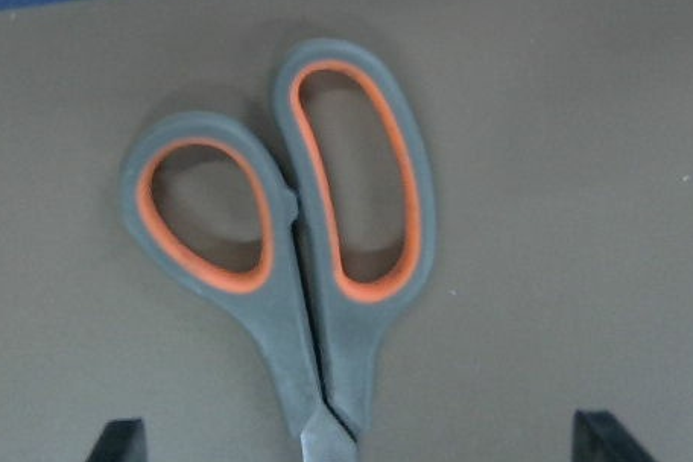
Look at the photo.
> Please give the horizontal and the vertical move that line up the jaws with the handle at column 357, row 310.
Right: 0.3 cm / up: 1.9 cm.
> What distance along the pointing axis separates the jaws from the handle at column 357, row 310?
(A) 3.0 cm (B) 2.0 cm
A
